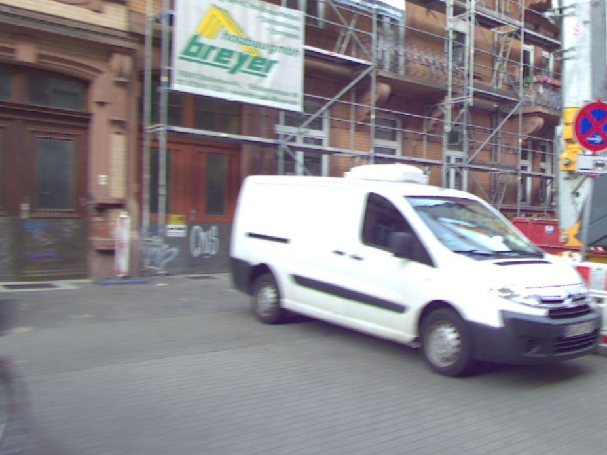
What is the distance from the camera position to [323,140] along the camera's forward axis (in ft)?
51.3

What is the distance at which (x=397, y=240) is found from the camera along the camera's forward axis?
6.48 m

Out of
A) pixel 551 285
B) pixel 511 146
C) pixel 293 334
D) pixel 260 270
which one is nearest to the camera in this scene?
pixel 551 285

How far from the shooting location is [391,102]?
54.4ft

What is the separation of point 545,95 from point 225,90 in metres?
10.6

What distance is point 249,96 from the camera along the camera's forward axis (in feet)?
42.5

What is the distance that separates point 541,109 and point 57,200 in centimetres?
1345

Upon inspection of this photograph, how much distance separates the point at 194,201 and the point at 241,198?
4.67m

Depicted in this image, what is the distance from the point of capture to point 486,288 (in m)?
5.90

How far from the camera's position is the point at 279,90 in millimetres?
13325

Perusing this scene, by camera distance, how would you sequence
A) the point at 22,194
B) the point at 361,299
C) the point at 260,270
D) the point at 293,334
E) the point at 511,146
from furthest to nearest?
the point at 511,146 → the point at 22,194 → the point at 260,270 → the point at 293,334 → the point at 361,299

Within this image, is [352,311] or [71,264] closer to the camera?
[352,311]

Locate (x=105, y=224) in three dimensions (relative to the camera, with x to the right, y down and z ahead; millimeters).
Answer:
(-3552, -57, 12325)

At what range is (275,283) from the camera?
8.57 metres

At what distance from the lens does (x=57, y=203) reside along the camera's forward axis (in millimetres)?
12257

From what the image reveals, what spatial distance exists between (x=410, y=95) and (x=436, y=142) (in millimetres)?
1491

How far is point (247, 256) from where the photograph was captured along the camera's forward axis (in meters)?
9.08

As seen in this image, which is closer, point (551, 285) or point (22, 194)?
point (551, 285)

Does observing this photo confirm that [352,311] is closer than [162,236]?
Yes

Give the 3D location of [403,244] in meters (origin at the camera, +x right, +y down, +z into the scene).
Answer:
(1.02, 0.17, 6.50)

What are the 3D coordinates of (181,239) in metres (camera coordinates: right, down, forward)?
(-2.44, 0.23, 13.66)

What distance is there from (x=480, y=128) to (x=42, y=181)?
12.0 m

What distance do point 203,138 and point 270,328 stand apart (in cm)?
660
